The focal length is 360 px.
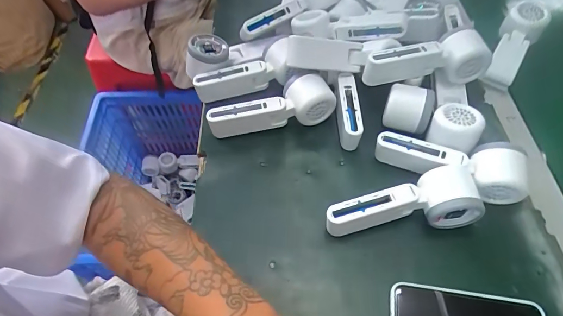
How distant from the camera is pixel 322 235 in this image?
401mm

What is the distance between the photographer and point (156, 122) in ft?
3.480

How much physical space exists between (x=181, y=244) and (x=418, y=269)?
0.790 ft

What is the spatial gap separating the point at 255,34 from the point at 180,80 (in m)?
0.474

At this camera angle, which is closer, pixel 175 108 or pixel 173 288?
pixel 173 288

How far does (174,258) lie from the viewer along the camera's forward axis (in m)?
0.313

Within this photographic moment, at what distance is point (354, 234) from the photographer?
1.310 ft

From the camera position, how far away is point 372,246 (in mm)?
390

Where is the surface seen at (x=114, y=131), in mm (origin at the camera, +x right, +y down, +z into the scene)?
(-492, -79, 1047)

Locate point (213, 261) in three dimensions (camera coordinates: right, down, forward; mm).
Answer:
(-61, 93, 318)

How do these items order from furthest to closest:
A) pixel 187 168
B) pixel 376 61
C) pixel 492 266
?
pixel 187 168 > pixel 376 61 > pixel 492 266

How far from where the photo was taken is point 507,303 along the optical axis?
352 millimetres

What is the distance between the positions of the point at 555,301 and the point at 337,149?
27.6 centimetres

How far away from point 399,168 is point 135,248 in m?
0.309

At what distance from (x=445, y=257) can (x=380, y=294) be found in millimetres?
81

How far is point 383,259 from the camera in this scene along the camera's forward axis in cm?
37.9

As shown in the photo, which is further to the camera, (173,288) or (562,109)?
(562,109)

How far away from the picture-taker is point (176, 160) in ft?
3.863

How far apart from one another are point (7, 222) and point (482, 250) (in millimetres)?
444

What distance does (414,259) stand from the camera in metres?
0.376

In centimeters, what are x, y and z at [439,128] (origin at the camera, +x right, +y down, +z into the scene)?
(18.8, -3.5, 42.1)

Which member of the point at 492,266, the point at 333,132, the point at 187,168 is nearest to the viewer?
the point at 492,266

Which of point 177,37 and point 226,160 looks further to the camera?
point 177,37
